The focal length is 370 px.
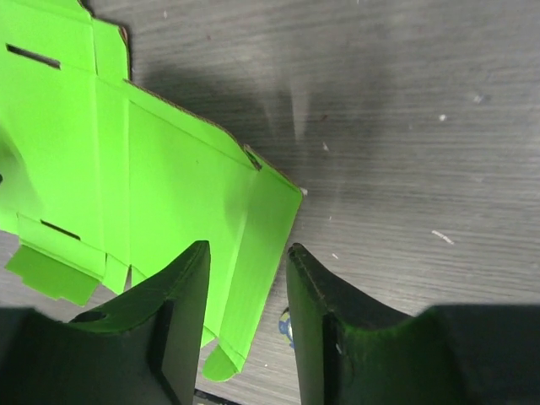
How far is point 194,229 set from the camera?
0.20 m

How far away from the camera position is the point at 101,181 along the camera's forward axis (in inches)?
8.34

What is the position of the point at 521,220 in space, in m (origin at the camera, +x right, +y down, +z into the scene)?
(0.094, 0.007, 0.140)

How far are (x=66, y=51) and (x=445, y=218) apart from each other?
0.19m

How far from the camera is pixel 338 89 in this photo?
0.14 meters

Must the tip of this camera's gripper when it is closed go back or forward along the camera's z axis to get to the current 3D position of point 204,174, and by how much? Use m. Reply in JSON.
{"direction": "forward", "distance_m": 0.027}

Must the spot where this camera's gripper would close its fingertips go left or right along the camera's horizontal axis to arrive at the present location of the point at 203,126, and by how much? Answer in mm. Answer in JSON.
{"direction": "left", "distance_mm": 19}

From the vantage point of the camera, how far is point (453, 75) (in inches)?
4.94

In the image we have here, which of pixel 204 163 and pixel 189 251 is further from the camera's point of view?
pixel 204 163

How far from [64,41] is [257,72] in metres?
0.10

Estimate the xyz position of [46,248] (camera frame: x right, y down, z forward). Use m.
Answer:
(-0.164, 0.034, 0.258)

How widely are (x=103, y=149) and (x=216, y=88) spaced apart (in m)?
0.08

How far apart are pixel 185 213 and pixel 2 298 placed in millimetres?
308

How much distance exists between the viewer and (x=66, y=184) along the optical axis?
8.74 inches

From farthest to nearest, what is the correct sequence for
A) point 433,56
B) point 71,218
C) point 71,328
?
point 71,218
point 433,56
point 71,328

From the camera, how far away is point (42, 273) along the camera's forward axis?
25.5cm

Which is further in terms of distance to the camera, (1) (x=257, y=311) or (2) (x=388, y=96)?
(1) (x=257, y=311)

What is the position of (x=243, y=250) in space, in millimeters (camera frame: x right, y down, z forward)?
(-14, 24, 184)

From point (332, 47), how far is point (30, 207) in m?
0.22

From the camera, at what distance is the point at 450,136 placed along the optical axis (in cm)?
13.5

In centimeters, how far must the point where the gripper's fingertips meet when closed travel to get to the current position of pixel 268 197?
2.8

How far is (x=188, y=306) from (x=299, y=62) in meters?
0.10

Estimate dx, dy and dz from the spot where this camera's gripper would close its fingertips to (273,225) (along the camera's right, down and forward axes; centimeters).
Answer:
(1.2, -0.9, 2.0)

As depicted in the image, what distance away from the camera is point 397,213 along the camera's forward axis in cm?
15.7

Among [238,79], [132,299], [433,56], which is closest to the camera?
[132,299]

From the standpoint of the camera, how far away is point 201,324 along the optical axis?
0.413 ft

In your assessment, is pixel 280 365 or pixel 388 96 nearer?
pixel 388 96
